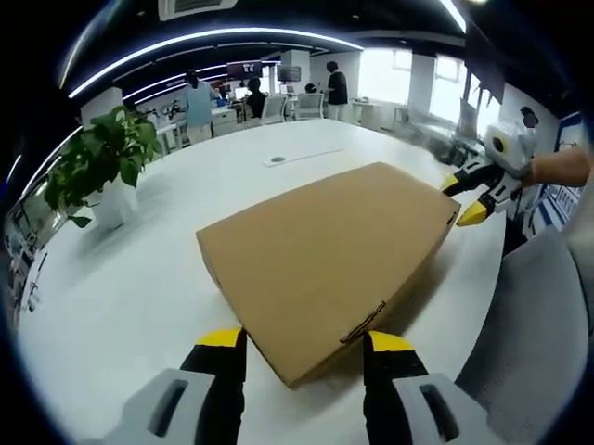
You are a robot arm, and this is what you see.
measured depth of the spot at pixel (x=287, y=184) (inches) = 16.4
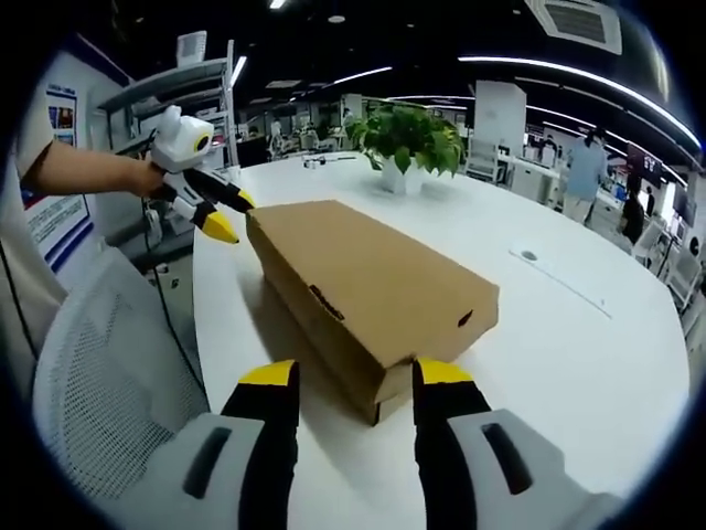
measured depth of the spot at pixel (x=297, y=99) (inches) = 206.2
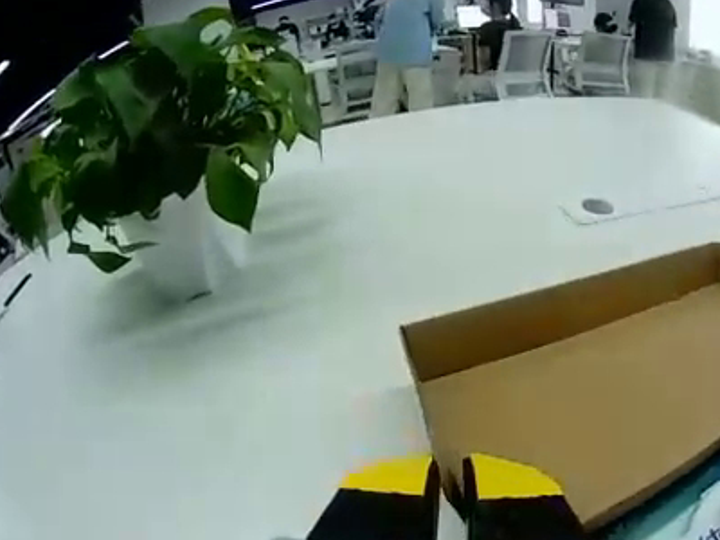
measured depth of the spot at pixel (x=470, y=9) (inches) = 93.4
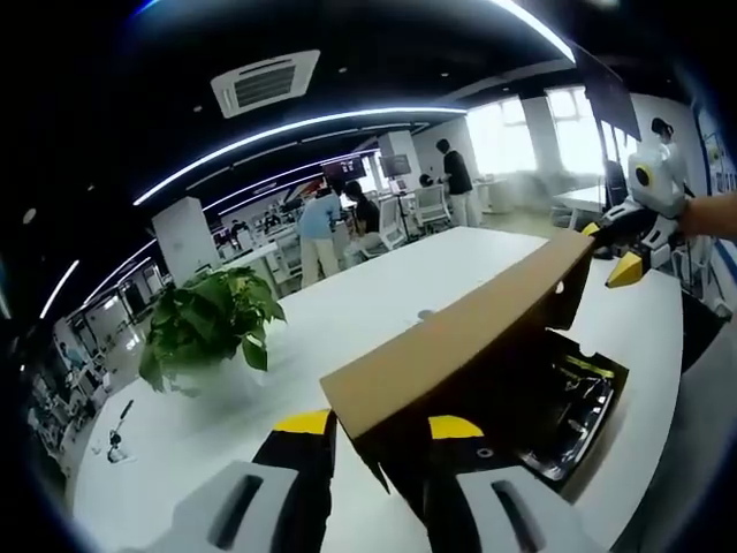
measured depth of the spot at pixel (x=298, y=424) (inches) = 3.5
